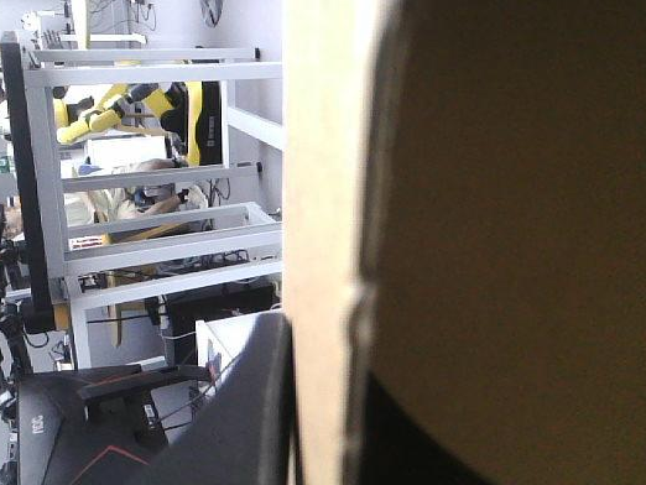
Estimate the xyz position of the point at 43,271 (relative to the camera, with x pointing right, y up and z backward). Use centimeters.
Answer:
(-75.8, -7.9, -165.0)

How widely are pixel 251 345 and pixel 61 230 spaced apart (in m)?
1.744

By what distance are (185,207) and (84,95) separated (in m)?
0.943

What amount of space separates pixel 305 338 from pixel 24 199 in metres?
1.661

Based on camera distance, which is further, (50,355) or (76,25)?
(76,25)

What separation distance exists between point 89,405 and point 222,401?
1684mm

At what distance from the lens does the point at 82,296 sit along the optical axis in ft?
5.895

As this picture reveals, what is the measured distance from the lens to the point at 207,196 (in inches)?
146.64

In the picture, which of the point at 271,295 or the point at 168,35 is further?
the point at 168,35

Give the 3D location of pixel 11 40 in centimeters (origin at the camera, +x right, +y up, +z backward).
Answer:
(-79.2, 51.5, -150.4)

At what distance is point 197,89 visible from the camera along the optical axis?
3.075m

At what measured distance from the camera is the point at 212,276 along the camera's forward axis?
2.018m

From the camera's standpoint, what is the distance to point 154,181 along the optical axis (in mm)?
2898

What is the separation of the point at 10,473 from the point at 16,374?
0.989 feet

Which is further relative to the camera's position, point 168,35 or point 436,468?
point 168,35

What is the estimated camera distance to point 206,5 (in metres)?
3.196

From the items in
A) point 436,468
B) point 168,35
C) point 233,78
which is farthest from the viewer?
point 168,35

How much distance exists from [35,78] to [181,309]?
0.942m

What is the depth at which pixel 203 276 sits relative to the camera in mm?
1999

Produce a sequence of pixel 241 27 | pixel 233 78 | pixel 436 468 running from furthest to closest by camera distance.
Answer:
pixel 241 27, pixel 233 78, pixel 436 468

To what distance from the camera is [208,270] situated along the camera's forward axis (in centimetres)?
204.6

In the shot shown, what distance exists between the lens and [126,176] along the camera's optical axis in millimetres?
2853

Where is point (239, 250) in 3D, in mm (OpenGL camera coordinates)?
(-313, -30, -2287)
